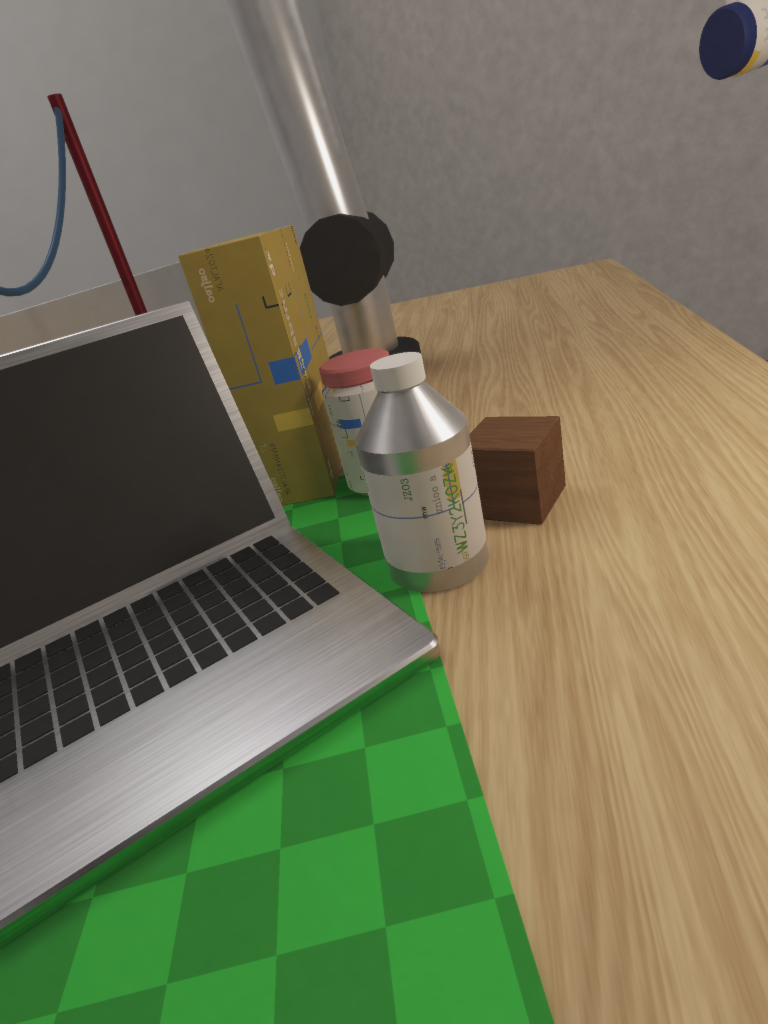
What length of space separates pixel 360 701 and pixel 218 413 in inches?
10.05

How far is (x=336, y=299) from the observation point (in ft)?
2.51

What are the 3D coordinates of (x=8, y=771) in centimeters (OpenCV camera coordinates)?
(-18.8, 13.0, 29.8)

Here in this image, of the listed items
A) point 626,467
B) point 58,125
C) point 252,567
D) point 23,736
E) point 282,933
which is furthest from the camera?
point 58,125

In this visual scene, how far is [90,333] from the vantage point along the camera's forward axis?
414mm

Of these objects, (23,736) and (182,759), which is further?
(23,736)

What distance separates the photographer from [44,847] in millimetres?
254

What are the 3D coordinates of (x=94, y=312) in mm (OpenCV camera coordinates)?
(-519, -358, 1066)

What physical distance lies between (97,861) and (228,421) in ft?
0.98

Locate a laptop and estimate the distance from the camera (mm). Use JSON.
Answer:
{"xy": [154, 608], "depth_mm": 404}

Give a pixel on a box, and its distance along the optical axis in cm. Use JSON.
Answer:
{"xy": [269, 354], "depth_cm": 46.9}

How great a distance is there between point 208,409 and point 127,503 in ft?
0.30

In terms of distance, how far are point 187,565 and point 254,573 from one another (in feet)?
0.20

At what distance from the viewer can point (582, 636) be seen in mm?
313

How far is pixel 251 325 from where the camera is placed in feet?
1.51

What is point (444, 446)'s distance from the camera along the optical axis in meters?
0.33

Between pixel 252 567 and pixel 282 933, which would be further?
pixel 252 567

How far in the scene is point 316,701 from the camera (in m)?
0.29

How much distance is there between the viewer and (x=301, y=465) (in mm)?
514
